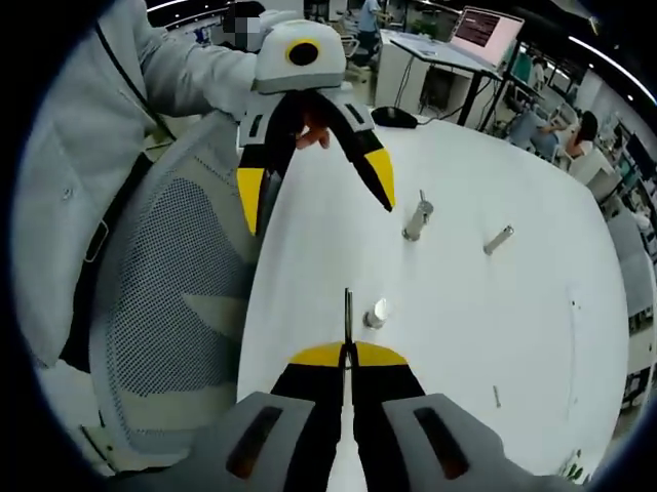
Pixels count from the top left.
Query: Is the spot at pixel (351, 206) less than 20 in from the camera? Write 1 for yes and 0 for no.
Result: 1
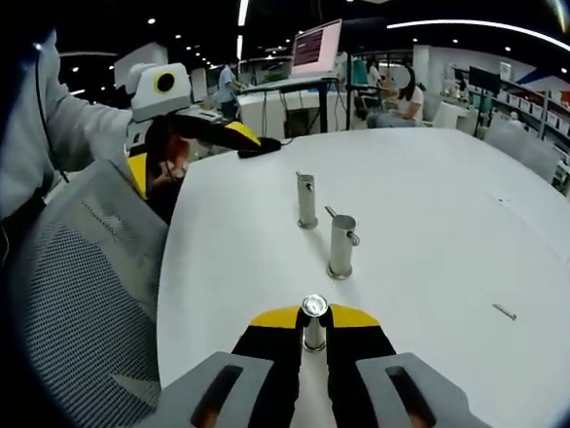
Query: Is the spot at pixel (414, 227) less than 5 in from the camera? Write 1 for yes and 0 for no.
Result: 0
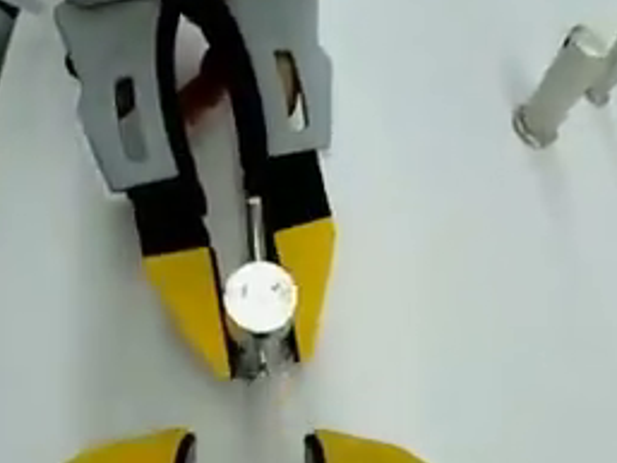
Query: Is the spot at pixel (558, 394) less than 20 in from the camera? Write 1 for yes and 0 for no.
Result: 1
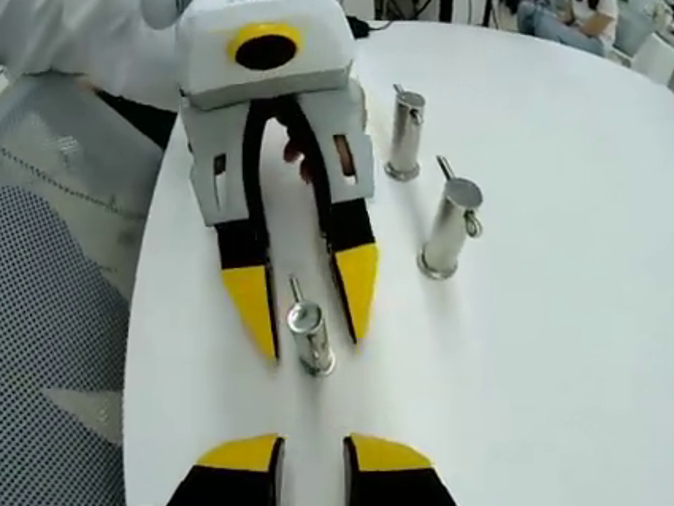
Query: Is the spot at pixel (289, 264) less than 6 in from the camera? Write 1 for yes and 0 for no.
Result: 0
